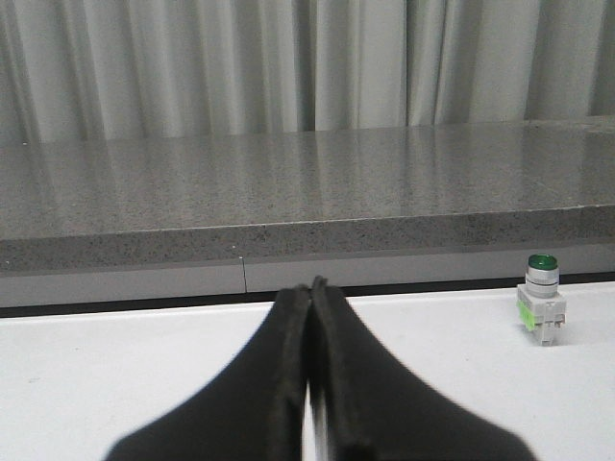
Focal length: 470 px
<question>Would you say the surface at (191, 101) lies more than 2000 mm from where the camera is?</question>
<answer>No</answer>
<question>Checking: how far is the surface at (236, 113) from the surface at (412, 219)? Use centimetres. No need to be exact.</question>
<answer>72 cm</answer>
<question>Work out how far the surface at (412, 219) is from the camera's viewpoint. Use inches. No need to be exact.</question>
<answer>20 in</answer>
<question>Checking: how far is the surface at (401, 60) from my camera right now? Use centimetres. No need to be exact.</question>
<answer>109 cm</answer>
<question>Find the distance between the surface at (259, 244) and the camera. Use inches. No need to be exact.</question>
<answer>20 in</answer>
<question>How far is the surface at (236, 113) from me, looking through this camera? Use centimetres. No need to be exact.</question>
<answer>113 cm</answer>
